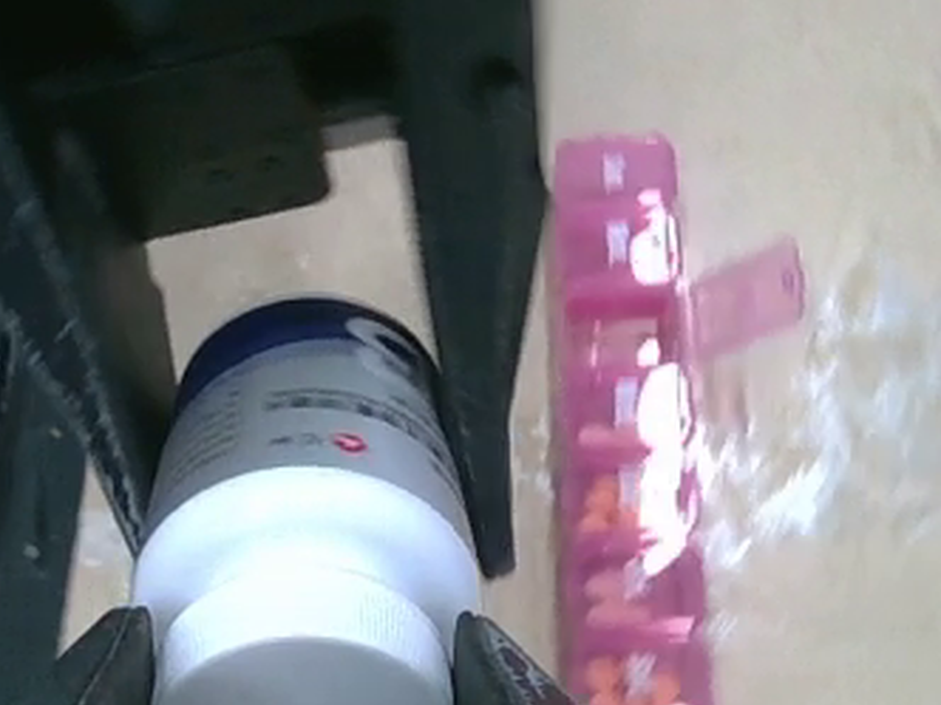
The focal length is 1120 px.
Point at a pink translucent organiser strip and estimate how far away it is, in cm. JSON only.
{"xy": [639, 327], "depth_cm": 37.2}
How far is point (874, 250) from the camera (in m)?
0.375
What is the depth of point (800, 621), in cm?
34.3
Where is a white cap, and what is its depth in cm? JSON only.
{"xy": [304, 680], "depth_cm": 13.3}
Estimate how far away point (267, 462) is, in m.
0.153
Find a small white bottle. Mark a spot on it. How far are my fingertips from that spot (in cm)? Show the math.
Where the fingertips would meet: at (306, 641), depth ~ 14.9 cm
Small white bottle: at (304, 576), depth ~ 13.6 cm
Forward = object depth - fingertip depth = 13.6 - 14.9 = -1.3 cm
Right of the fingertips ~ 0.0 cm
Down from the fingertips ~ -1.0 cm
Total distance = sqrt(forward**2 + right**2 + down**2) = sqrt((-1.3)**2 + 0.0**2 + (-1.0)**2) = 1.6 cm
